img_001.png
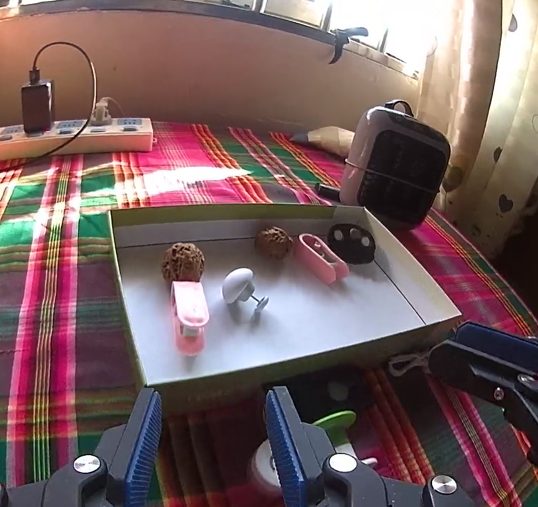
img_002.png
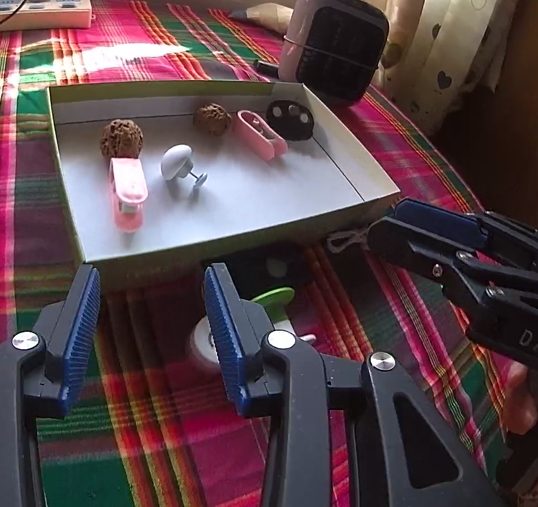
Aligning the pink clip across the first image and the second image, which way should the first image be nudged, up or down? up
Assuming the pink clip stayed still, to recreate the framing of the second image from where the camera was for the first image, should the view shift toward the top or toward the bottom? toward the bottom
